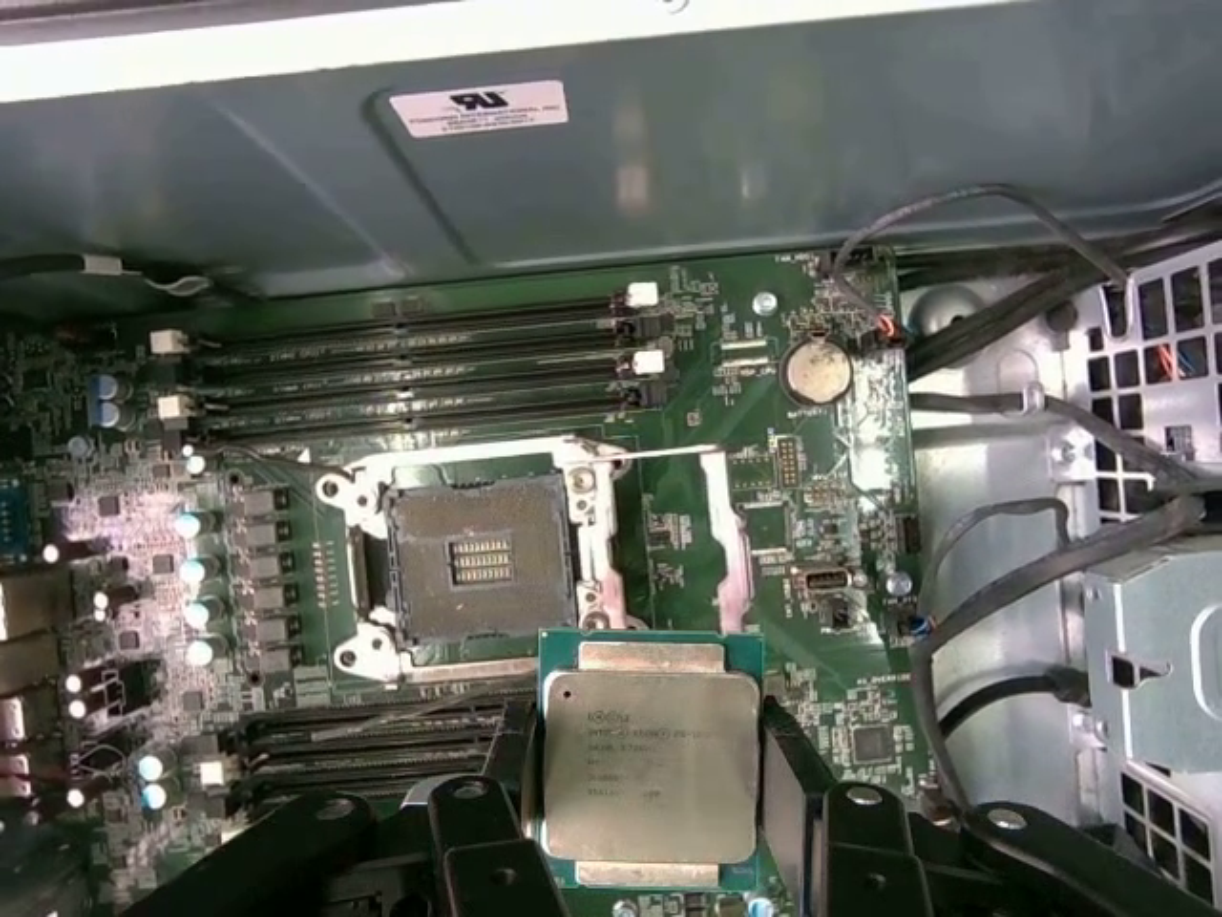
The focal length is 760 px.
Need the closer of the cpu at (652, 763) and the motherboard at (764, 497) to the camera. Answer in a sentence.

Between the cpu at (652, 763) and the motherboard at (764, 497), the one closer to the camera is the cpu.

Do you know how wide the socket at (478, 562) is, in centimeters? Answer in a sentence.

The estimated width of the socket at (478, 562) is 5.9 centimeters.

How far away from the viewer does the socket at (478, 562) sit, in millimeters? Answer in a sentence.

The distance from the camera to the socket at (478, 562) is 246 millimeters.

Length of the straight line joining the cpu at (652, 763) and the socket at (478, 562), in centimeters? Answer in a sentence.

The distance separating the cpu at (652, 763) and the socket at (478, 562) is roughly 11.4 centimeters.

